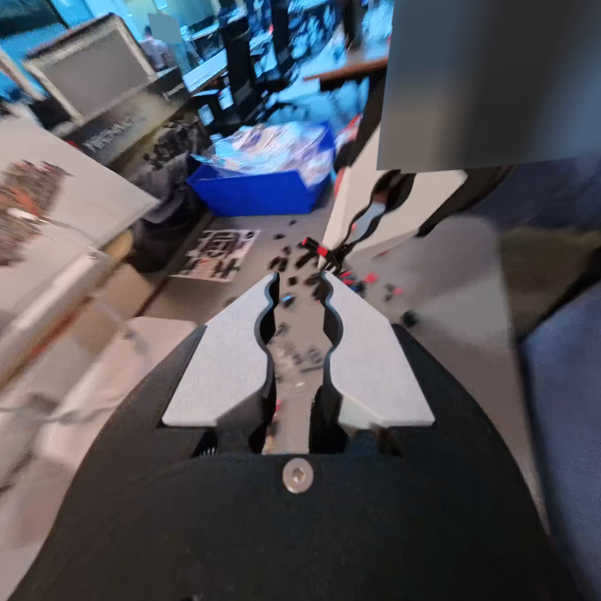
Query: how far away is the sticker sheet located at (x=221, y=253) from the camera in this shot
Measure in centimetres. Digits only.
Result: 54.2
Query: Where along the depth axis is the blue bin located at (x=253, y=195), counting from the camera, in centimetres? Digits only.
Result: 54.0
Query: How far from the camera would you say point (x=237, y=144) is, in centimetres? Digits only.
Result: 60.4
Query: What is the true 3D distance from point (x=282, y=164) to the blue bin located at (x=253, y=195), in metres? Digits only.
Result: 0.089
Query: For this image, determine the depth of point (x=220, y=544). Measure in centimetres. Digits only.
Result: 4.1
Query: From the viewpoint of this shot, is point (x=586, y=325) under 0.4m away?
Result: Yes.
